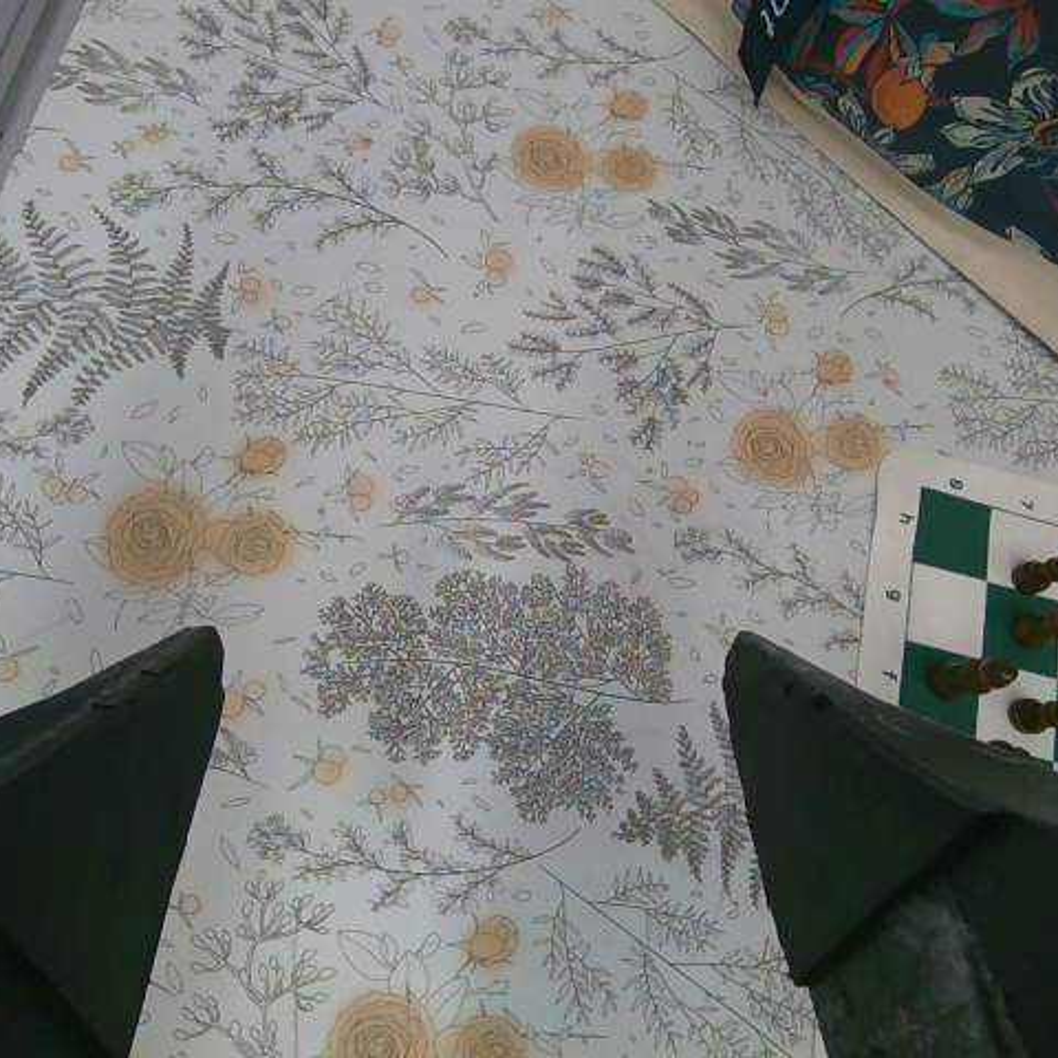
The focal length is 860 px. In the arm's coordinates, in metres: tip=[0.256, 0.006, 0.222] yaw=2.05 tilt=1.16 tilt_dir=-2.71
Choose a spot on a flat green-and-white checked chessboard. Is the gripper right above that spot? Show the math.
Flat green-and-white checked chessboard: pixel (944, 536)
Where the gripper would land: (416, 730)
Error right in the image ≈ 0.243 m
Error up in the image ≈ 0.091 m
Image right, in the arm's axes = (cos(yaw), sin(yaw)) = (cos(2.05), sin(2.05)) = (-0.461, 0.887)
Image up, in the arm's axes = (-sin(yaw), cos(yaw)) = (-0.887, -0.461)
Move = error right × image right + error up × image up = 0.243 × (-0.461, 0.887) + 0.091 × (-0.887, -0.461) = (-0.193, 0.174) m
Target = tip + move = (0.256, 0.006) + (-0.193, 0.174) = (0.063, 0.180) m
Length of the move = √((-0.193)² + 0.174²) = 0.260 m
Lined up (within 0.02 m)? 0.260 ≥ 0.02, so no
